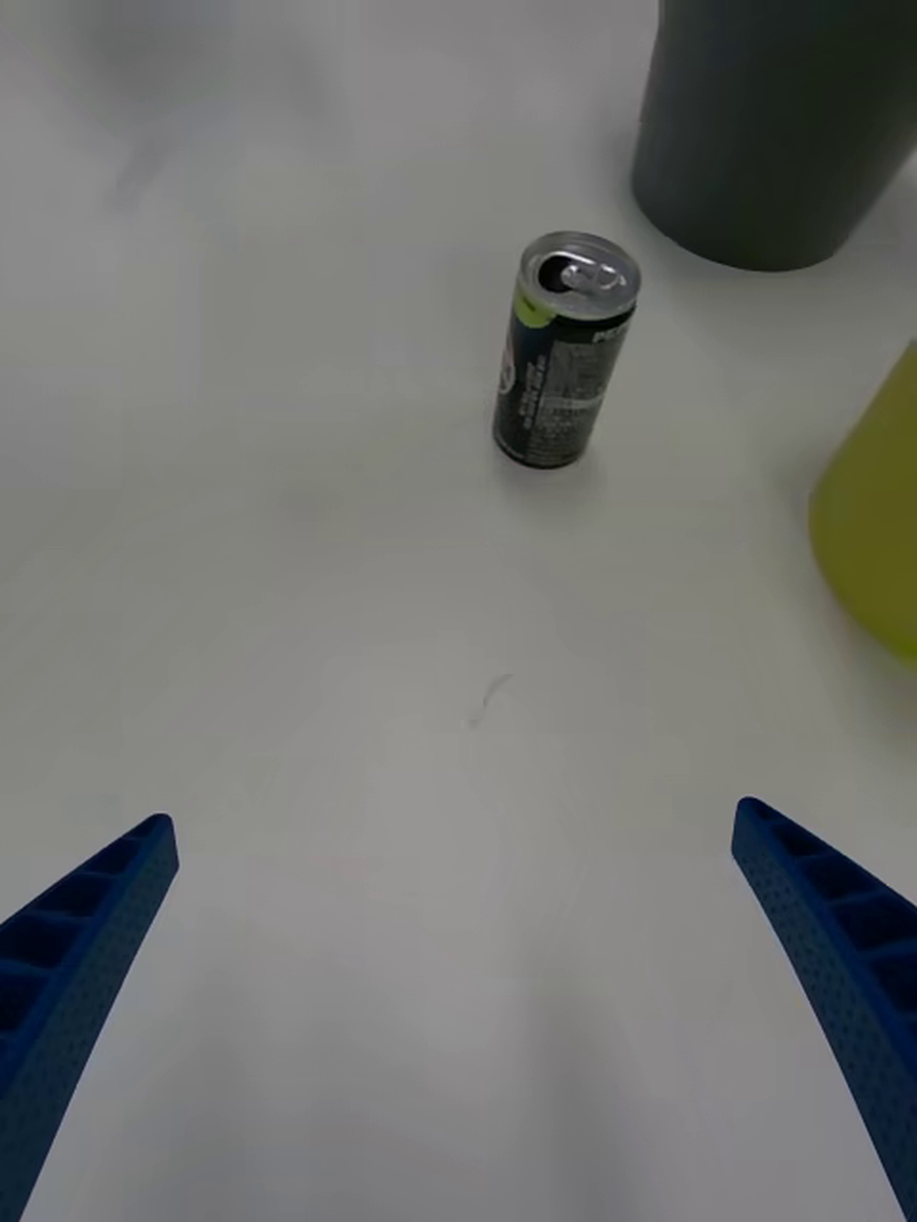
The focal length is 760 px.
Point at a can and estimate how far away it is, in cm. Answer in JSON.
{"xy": [564, 352], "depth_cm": 31.7}
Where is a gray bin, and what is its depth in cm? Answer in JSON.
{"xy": [774, 132], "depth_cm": 40.2}
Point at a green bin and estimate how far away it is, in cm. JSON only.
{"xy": [875, 514], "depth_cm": 32.8}
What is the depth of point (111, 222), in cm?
43.9
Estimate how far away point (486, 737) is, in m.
0.316
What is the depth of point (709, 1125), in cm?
26.0
